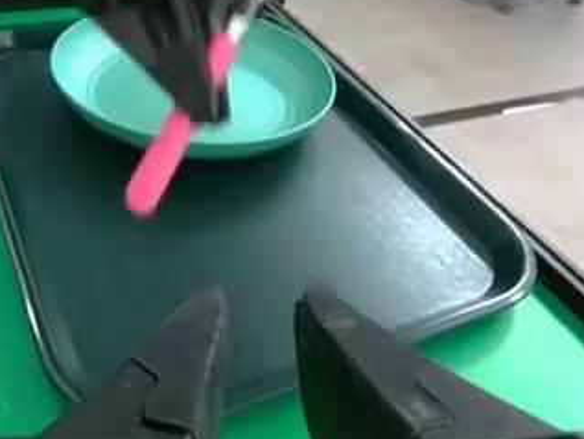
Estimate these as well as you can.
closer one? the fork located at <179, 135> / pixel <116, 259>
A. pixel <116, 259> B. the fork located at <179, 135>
B. the fork located at <179, 135>
